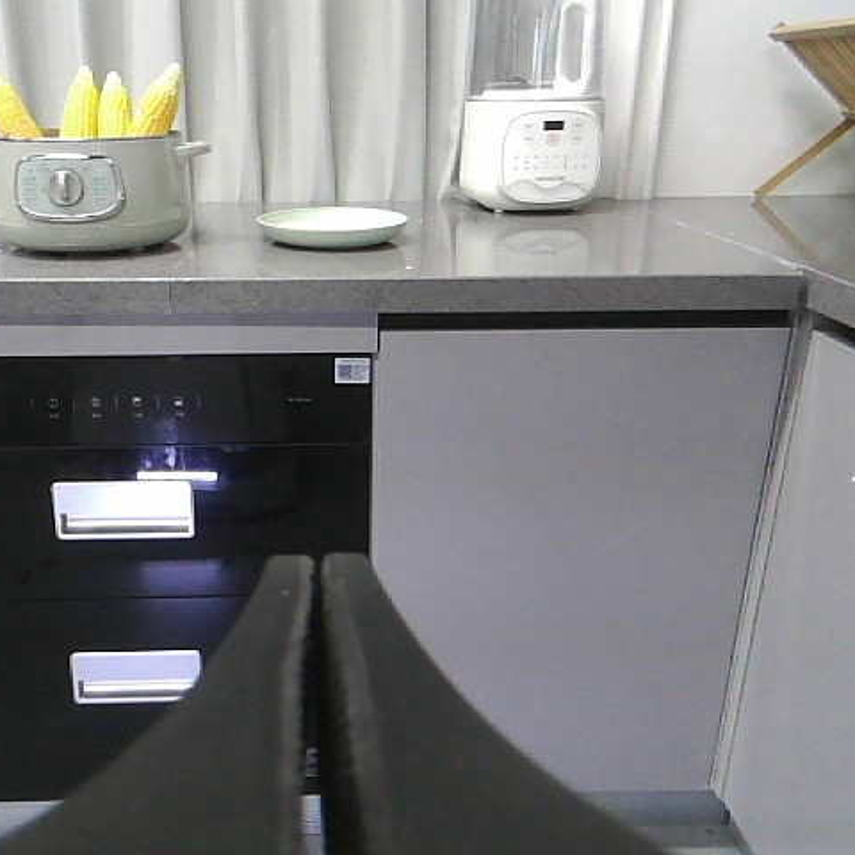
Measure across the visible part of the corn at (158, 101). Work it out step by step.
Actual size ≈ 8.2 cm
Opposite edges: (149, 134), (168, 67)
Apparent size = √((168 − 149)² + (134 − 67)²) = 70 px
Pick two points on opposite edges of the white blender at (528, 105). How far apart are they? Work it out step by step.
Actual size ≈ 20.2 cm
Opposite edges: (466, 105), (601, 106)
Apparent size = √((601 − 466)² + (106 − 105)²) = 135 px
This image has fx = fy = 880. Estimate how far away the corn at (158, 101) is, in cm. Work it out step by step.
Depth = focal length × actual size ÷ apparent size = 880 × 8.2 ÷ 70 = 103.1 cm
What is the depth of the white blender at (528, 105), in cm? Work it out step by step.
Depth = focal length × actual size ÷ apparent size = 880 × 20.2 ÷ 135 = 131.7 cm
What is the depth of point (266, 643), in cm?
9.0
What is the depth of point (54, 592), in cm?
109.9
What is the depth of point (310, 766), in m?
0.079
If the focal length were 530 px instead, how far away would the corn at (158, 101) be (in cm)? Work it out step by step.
Depth = focal length × actual size ÷ apparent size = 530 × 8.2 ÷ 70 = 62.1 cm
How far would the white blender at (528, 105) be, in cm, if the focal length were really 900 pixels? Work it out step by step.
Depth = focal length × actual size ÷ apparent size = 900 × 20.2 ÷ 135 = 134.7 cm
